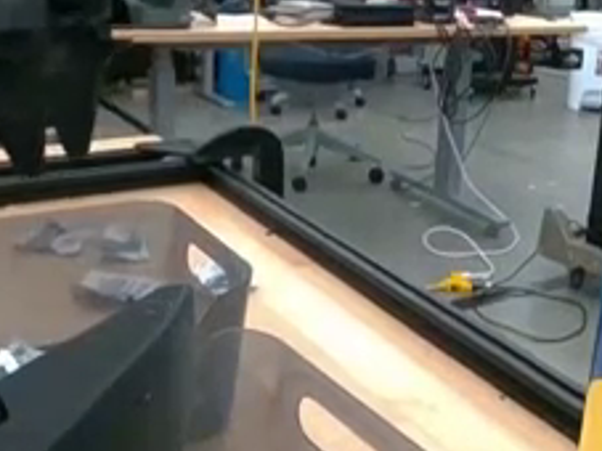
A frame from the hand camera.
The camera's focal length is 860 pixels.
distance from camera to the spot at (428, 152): 3552 mm
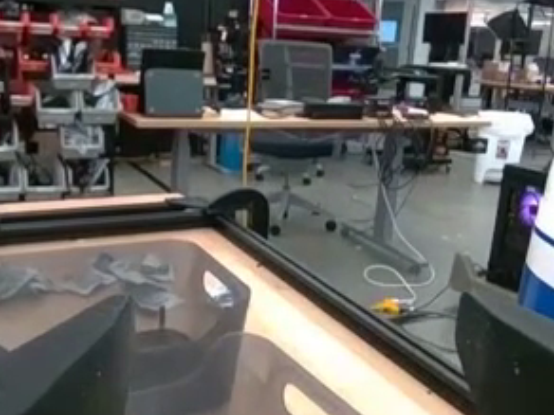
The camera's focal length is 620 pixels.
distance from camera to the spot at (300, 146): 3271 mm
